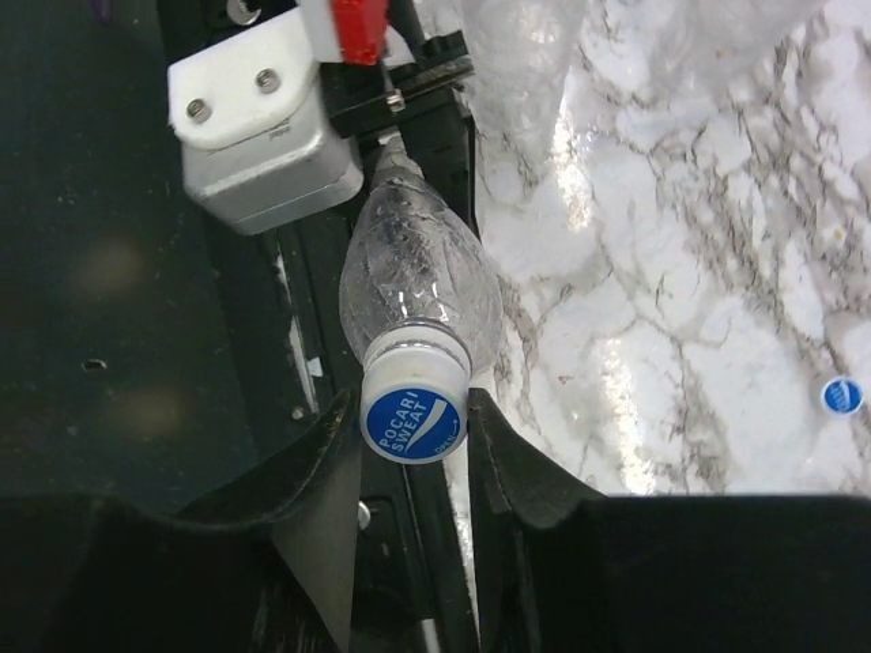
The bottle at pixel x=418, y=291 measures 5.6 centimetres across.
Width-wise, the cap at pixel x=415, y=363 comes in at 2.6 centimetres.
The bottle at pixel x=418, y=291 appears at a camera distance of 16.5 centimetres.
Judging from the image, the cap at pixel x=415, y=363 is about 3.7 centimetres long.
